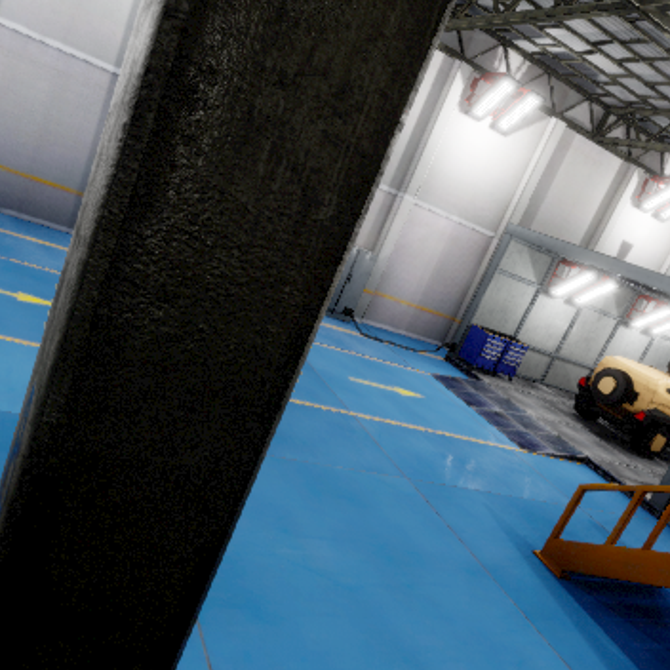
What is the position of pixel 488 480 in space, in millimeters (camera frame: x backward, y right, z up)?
(-10652, 2641, -2546)

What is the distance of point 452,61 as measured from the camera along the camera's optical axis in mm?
17493

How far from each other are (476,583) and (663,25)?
954 centimetres

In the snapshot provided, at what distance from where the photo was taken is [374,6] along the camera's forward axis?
0.97 m

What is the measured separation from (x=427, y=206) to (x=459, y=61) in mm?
4059

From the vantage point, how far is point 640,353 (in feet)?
73.3

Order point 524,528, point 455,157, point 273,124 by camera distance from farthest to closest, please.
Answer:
point 455,157 > point 524,528 > point 273,124

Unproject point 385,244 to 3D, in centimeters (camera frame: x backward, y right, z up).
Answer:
(-1857, 149, 271)

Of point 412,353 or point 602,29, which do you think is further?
point 412,353

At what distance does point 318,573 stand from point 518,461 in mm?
7349

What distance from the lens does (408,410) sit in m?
12.6

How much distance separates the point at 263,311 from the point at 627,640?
26.9ft

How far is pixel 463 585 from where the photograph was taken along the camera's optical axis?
7066mm

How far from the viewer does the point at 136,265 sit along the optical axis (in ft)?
3.17

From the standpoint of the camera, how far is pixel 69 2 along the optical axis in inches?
529

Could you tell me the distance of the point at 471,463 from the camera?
11125 mm

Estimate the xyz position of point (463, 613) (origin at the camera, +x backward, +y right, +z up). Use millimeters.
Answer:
(-6523, 1364, -2997)

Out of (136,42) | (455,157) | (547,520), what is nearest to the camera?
(136,42)

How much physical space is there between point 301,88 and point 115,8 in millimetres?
15450

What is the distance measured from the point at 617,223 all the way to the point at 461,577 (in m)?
18.5

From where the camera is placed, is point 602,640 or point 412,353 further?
point 412,353

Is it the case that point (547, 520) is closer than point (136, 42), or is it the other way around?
point (136, 42)

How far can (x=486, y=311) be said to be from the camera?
18843mm
